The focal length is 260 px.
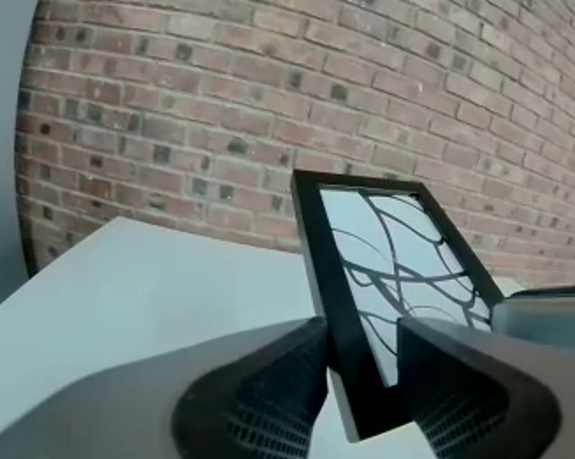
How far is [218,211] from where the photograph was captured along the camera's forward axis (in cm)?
64.6

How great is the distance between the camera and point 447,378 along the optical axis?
64 mm

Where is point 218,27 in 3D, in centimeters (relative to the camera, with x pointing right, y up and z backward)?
(-16.8, 41.6, -47.9)

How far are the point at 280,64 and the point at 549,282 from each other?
1.26 m

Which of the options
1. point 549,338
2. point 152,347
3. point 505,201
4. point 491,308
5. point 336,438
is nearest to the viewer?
point 549,338

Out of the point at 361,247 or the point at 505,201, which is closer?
the point at 361,247

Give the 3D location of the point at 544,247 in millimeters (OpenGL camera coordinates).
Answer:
(920, -99, -689)

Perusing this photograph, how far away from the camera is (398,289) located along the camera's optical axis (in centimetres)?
12.0

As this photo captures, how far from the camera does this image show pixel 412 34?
0.46 metres

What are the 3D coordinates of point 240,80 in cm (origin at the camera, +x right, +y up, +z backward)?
(-11.4, 31.3, -52.6)

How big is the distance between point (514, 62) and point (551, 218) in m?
0.58

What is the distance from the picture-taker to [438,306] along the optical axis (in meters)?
0.12

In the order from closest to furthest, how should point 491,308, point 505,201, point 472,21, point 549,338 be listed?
point 549,338 → point 491,308 → point 472,21 → point 505,201

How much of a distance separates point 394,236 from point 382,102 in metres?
0.52

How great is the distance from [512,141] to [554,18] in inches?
17.40

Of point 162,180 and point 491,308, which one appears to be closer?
point 491,308

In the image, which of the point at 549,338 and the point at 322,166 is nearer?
the point at 549,338

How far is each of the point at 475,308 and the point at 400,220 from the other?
0.209 ft

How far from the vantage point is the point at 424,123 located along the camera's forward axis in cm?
54.4

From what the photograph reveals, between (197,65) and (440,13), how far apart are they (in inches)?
22.69

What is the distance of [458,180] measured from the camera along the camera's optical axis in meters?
0.60

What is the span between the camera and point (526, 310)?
0.298ft

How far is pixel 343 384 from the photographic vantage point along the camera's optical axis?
0.10 m
